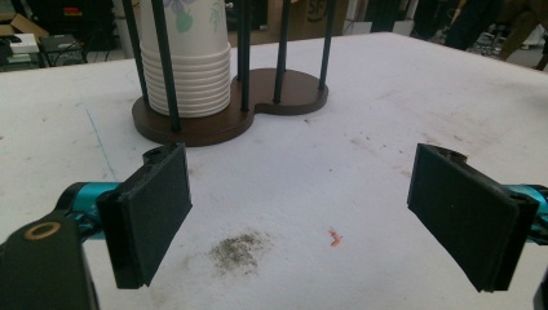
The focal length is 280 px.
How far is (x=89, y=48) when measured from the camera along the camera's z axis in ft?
6.626

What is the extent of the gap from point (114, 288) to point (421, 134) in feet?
0.882

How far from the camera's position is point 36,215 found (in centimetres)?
15.4

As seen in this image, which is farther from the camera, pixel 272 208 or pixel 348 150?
pixel 348 150

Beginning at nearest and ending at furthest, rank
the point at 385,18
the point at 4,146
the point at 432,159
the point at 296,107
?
the point at 432,159 → the point at 4,146 → the point at 296,107 → the point at 385,18

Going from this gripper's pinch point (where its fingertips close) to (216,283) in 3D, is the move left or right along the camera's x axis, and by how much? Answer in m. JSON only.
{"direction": "left", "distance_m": 0.037}

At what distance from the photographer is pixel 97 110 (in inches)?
10.08

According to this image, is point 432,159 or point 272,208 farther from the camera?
point 272,208

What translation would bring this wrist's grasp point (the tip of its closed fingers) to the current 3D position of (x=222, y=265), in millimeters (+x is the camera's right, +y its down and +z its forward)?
(-35, 47, 25)

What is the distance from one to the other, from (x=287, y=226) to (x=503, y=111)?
334 mm

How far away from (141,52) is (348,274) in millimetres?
219

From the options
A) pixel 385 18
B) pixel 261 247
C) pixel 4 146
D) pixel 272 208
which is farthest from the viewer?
pixel 385 18

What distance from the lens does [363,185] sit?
7.85 inches

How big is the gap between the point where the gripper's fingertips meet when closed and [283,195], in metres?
0.072

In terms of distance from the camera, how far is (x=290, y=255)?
0.147m

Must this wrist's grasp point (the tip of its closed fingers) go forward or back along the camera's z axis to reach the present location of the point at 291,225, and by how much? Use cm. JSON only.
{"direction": "forward", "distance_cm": 5.0}

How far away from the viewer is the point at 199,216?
0.535 feet

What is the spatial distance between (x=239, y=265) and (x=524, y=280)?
14.9 centimetres

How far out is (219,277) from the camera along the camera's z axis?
0.438ft

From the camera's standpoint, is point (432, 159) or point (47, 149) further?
point (47, 149)

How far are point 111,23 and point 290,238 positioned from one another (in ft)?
8.525

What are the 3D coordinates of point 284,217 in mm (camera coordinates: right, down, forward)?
(6, 37, 168)

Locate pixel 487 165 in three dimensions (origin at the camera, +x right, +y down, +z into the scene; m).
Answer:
(0.179, 0.009, 0.233)

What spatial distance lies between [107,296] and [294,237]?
0.092 meters

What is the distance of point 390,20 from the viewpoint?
4.488 ft

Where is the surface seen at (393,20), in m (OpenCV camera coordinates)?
(0.588, -0.666, 1.373)

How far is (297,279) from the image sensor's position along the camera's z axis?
0.136 m
